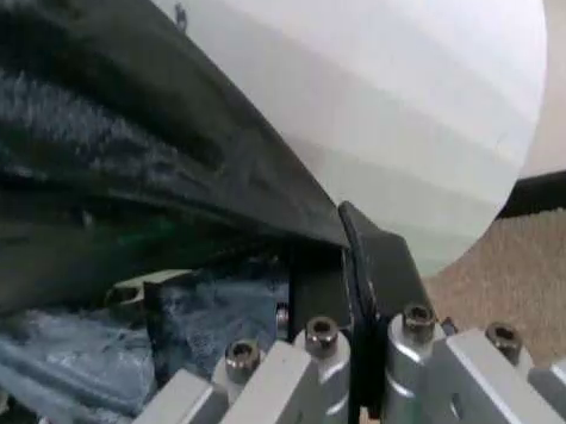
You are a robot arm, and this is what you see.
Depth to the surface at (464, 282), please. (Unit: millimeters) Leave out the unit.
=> 582
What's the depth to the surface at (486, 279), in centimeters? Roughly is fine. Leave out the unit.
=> 56
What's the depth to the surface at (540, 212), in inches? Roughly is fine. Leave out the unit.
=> 22
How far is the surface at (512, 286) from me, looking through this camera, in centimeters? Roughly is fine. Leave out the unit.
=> 54
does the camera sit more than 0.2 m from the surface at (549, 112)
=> yes
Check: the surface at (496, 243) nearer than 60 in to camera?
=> yes
